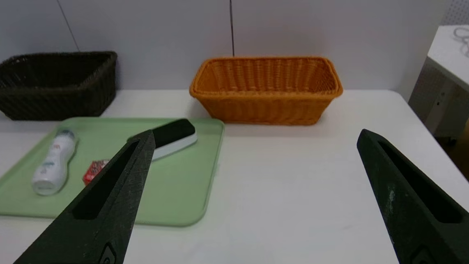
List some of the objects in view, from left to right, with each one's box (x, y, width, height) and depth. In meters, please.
white bottle: [32, 130, 44, 65], 0.421 m
red snack package: [83, 160, 26, 25], 0.438 m
black and white eraser: [152, 119, 46, 41], 0.486 m
orange wicker basket: [190, 57, 153, 68], 0.642 m

